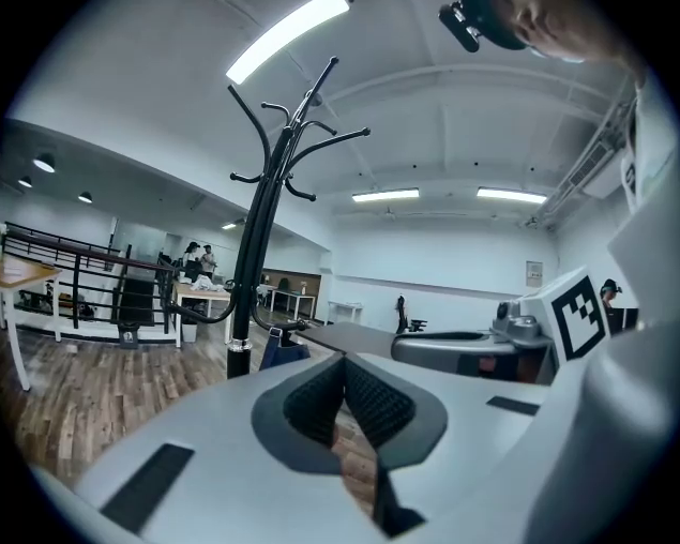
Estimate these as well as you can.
Tell me the distance between the camera and the stand near (x=255, y=256). In feet, please. Digits only.

1.0

What is the distance between the camera and point (x=367, y=159)? In feet, please. Digits only.

7.9

Is it the case that point (x=262, y=183) is closer to the camera than point (x=366, y=222)? (Y/N)

Y

What's the distance from my viewpoint to point (x=454, y=165)? In feet, please. Digits only.

6.7

Camera-to-point (x=311, y=226) range? In feet, please. Digits only.

12.1

Estimate how far from the lens point (x=336, y=308) is. In feet, please. Digits only.

13.7

If I'm looking through this camera, how far away is point (x=429, y=191)? In feet, please. Digits only.

9.0

what's the real distance point (x=367, y=159) to the stand near (x=255, y=256)
In feet, please. Digits only.

9.5

